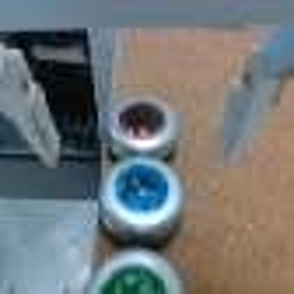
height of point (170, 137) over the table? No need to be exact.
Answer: Roughly 0.04 m.
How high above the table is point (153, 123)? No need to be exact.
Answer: Roughly 0.04 m.
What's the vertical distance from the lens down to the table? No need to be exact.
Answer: Roughly 0.29 m.
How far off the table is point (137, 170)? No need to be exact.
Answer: Roughly 0.04 m.
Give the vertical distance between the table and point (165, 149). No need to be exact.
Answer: Roughly 0.03 m.
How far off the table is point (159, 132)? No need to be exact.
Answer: Roughly 0.04 m.
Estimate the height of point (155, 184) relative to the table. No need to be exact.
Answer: Roughly 0.04 m.
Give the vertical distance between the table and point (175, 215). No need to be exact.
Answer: Roughly 0.03 m.
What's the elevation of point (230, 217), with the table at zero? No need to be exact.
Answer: Roughly 0.00 m.
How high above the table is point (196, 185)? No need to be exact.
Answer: Roughly 0.00 m.
